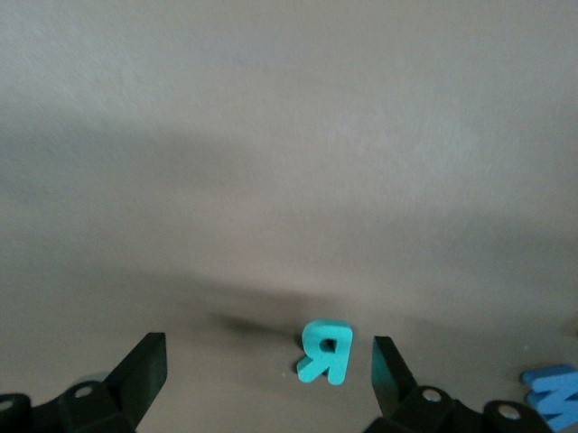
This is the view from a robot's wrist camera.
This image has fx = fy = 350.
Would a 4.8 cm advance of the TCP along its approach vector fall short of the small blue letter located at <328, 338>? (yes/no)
No.

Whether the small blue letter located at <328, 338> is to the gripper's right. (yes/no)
Yes.

